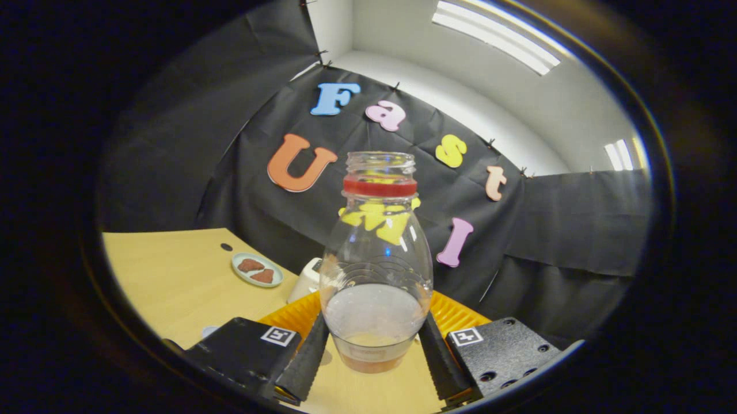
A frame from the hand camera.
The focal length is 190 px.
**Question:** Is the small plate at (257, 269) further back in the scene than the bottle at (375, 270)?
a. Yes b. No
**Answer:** a.

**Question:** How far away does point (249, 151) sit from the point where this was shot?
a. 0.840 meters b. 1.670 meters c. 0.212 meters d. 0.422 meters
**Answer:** a.

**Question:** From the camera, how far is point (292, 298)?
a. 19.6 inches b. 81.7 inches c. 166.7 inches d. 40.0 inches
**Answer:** a.

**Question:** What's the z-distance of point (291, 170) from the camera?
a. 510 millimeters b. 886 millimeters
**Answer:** b.

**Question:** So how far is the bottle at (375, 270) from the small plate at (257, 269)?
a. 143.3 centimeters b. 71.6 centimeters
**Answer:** b.

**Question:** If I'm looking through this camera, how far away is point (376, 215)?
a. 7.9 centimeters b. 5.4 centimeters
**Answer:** a.

